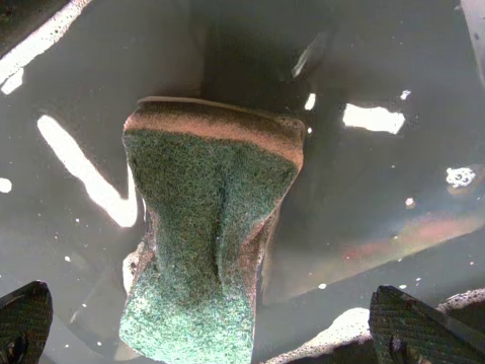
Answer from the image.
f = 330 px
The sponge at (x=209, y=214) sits 9.6cm from the camera.
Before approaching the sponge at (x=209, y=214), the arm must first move 0.1cm right and 2.2cm up.
